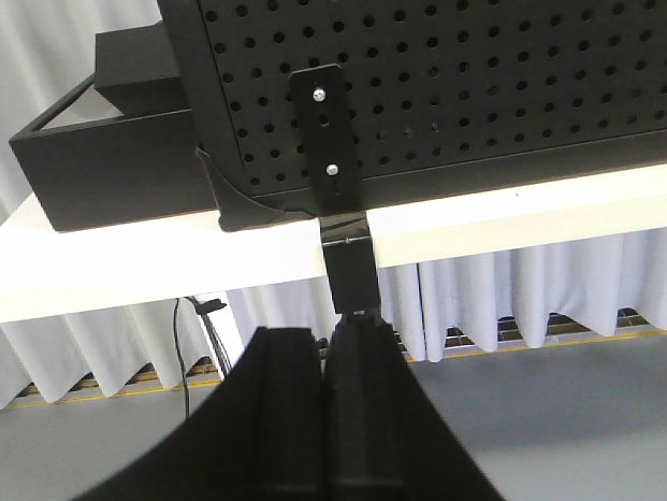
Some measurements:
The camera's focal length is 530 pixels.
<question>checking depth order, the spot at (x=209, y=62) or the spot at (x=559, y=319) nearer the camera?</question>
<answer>The spot at (x=209, y=62).</answer>
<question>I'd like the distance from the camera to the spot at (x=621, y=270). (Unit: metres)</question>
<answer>1.25m.</answer>
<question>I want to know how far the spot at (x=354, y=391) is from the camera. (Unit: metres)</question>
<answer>0.09m.</answer>
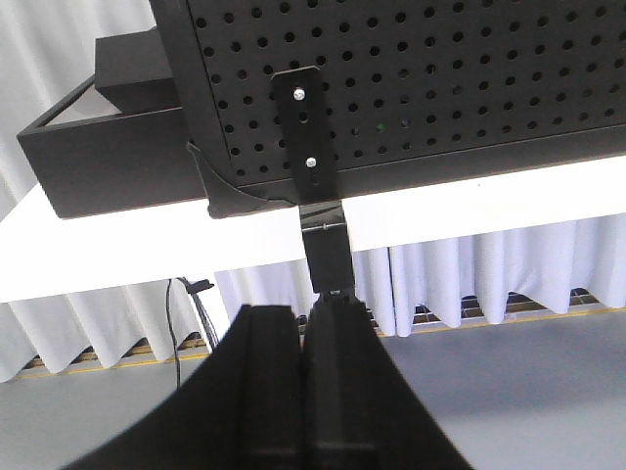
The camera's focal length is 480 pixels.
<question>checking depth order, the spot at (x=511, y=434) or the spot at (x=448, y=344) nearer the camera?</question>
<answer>The spot at (x=511, y=434).</answer>
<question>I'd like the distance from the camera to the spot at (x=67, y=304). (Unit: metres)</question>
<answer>1.39m.</answer>
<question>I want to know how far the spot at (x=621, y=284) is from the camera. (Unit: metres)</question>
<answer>1.28m.</answer>
